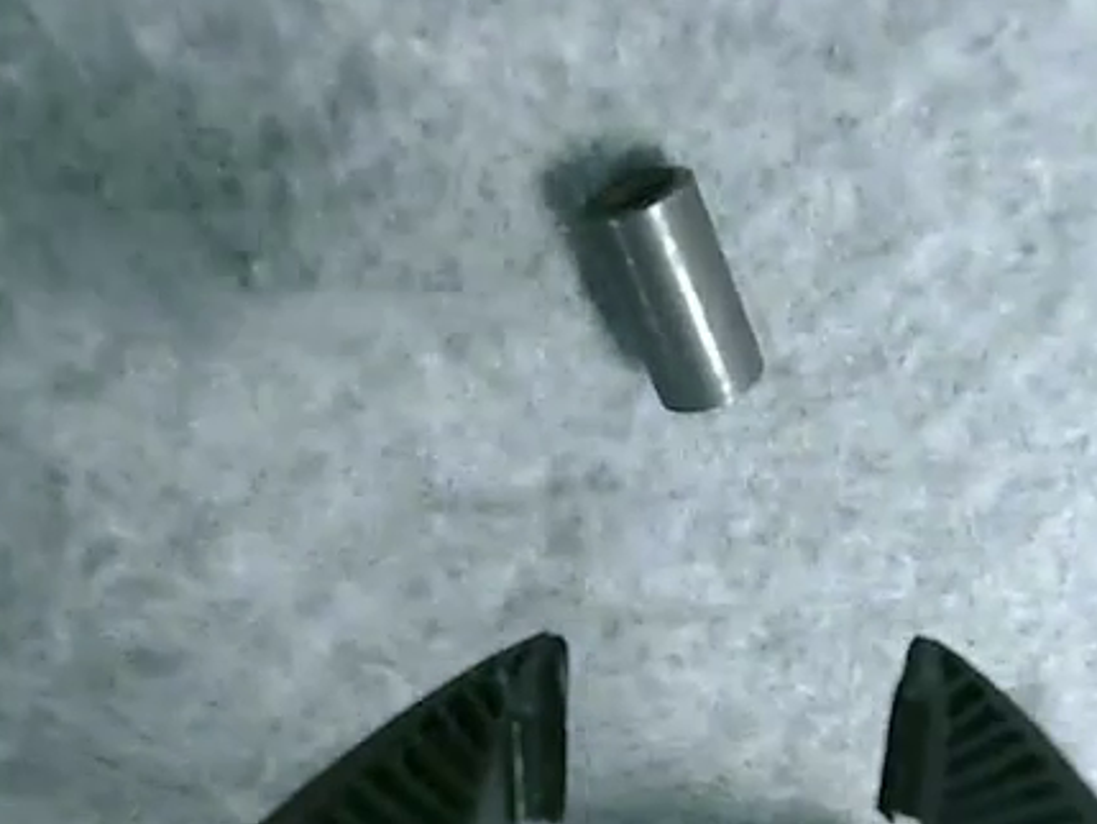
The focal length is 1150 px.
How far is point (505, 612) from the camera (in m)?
0.21
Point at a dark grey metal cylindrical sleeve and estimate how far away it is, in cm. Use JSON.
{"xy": [678, 287], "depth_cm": 16.7}
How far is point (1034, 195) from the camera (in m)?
0.18
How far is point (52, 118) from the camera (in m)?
0.17
